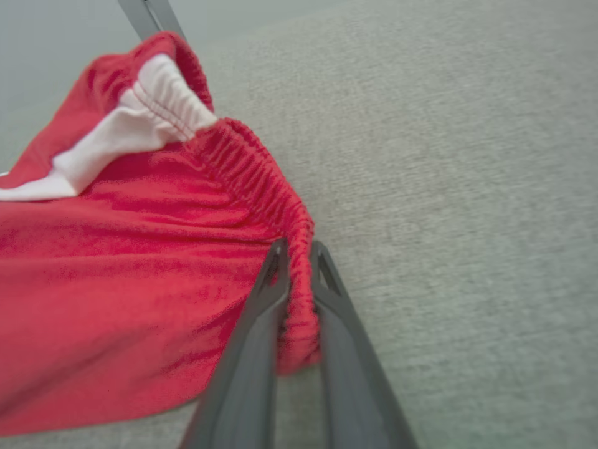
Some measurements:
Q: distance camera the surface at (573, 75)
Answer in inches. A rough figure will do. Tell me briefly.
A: The surface at (573, 75) appears at a camera distance of 5 inches.
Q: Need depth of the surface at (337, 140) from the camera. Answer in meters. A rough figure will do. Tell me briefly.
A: The surface at (337, 140) appears at a camera distance of 0.14 meters.
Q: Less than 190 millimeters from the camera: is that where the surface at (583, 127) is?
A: yes
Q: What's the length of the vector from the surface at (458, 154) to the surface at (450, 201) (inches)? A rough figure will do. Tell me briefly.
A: The distance separating the surface at (458, 154) and the surface at (450, 201) is roughly 1 inch.
